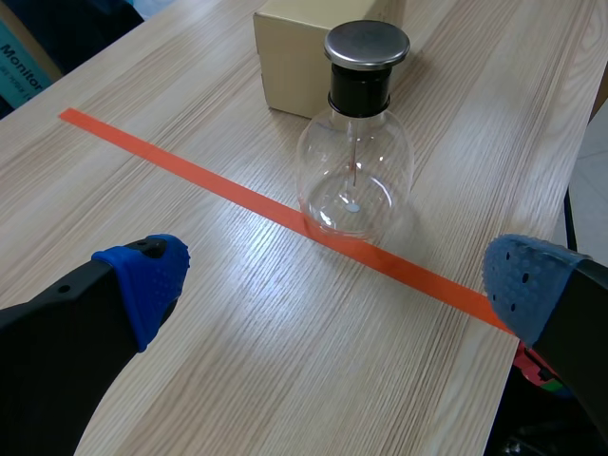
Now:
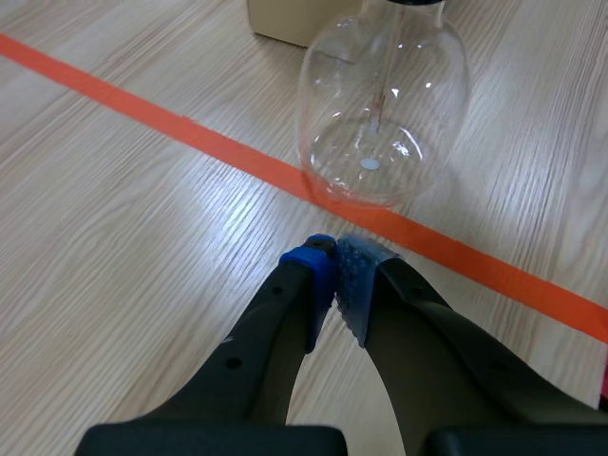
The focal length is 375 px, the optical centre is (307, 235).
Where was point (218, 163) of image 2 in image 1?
[241, 209]
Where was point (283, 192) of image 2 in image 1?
[288, 230]
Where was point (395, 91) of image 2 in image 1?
[359, 165]
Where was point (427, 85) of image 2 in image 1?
[381, 158]
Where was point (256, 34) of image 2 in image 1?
[270, 108]
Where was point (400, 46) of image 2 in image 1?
[358, 139]
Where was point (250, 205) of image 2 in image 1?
[264, 240]
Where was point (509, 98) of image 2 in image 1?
[464, 152]
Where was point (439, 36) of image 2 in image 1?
[384, 127]
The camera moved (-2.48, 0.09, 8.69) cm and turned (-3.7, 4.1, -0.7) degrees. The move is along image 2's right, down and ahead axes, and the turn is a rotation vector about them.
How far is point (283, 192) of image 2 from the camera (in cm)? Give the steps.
Same point in image 1: (288, 230)
Lens distortion: small
With the camera's turn undone = (288, 230) rotated by (3.7, -4.1, 0.7) degrees = (261, 205)
Disparity in x = 261 - 283 = -22 px
Pixels from centre = 261 - 307 = -46 px
Depth = (focal length * move right - pixels from centre * move ahead) / disparity = (375 * (-2.48) - (-46) * 8.69) / (-22) = (-930 - (-399.74)) / (-22) = -530.26 / (-22) = 24.1 cm
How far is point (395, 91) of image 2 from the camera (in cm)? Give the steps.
Same point in image 1: (359, 165)
Lens distortion: small
With the camera's turn undone = (359, 165) rotated by (3.7, -4.1, 0.7) degrees = (333, 141)
Disparity in x = 333 - 395 = -62 px
Pixels from centre = 333 - 307 = 26 px
Depth = (focal length * move right - pixels from centre * move ahead) / disparity = (375 * (-2.48) - 26 * 8.69) / (-62) = (-930 - 225.94) / (-62) = -1155.94 / (-62) = 18.6 cm
